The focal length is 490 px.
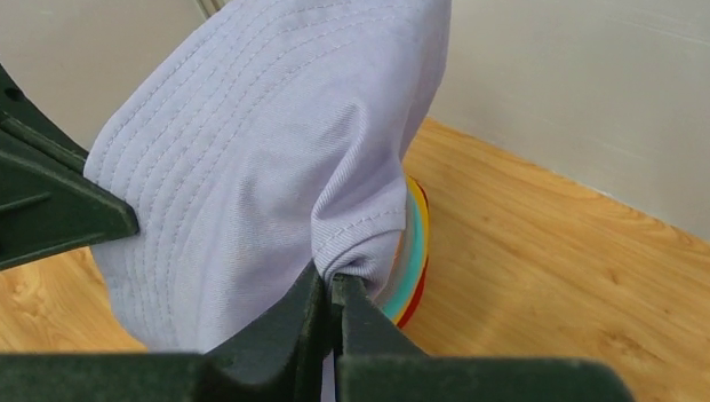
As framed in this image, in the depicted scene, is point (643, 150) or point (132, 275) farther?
point (643, 150)

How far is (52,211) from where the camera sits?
0.643ft

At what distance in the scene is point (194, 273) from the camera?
183mm

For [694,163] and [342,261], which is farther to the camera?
[694,163]

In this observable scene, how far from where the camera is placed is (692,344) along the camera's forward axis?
47.1 centimetres

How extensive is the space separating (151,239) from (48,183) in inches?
1.81

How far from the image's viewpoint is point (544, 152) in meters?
0.585

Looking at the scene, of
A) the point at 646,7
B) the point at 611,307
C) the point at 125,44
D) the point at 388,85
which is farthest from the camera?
the point at 125,44

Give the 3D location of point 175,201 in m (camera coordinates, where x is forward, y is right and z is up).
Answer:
(0.183, -0.067, 0.000)

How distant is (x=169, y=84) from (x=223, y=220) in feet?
0.188

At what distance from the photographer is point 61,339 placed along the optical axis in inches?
25.02

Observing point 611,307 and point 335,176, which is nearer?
point 335,176

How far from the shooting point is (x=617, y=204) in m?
0.562

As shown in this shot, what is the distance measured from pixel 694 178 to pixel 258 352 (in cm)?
51.8

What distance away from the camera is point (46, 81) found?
702 millimetres

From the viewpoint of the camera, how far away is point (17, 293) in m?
0.693

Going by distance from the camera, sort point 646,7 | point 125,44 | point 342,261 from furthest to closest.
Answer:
point 125,44
point 646,7
point 342,261

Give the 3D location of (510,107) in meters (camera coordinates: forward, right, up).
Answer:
(0.564, 0.178, 0.107)

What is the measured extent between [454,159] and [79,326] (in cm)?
53.9

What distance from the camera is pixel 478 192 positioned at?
2.005 ft

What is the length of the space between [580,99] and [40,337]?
0.719 metres

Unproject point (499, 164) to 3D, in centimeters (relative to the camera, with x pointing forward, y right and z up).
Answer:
(62.6, 18.3, 4.6)

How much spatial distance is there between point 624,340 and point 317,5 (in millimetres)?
469
